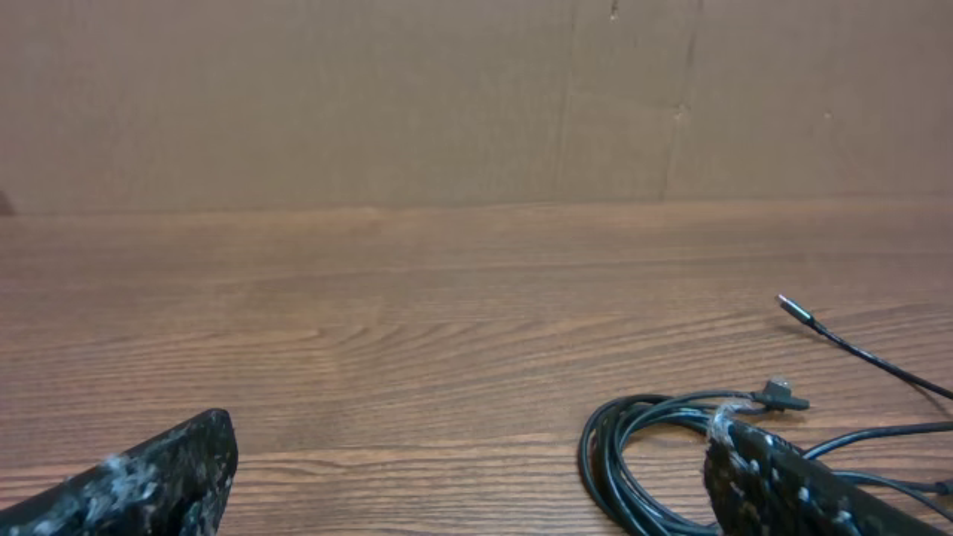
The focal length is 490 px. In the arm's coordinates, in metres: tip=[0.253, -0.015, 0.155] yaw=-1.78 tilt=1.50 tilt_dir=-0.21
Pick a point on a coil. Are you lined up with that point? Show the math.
Coil: pixel (641, 445)
Where the gripper would land if lowered vertically: below the picture
Error right in the picture ≈ 0.103 m
Error up in the picture ≈ 0.139 m
Picture right, in the arm's axes = (cos(yaw), sin(yaw)) = (cos(-1.78), sin(-1.78)) = (-0.208, -0.978)
Picture up, in the arm's axes = (-sin(yaw), cos(yaw)) = (0.978, -0.208)
Move = error right × picture right + error up × picture up = 0.103 × (-0.208, -0.978) + 0.139 × (0.978, -0.208) = (0.115, -0.130) m
New position = tip + move = (0.253, -0.015) + (0.115, -0.130) = (0.368, -0.145) m
Length of the move = √(0.115² + (-0.130)²) = 0.174 m
Lined up (within 0.02 m)? 0.174 ≥ 0.02, so no
